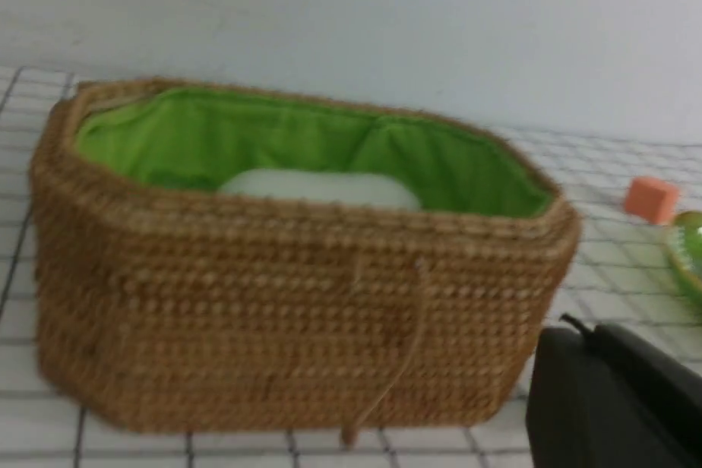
Input: In this image, is the basket narrower than 0.36 m? Write 1 for yes and 0 for no.
Output: 1
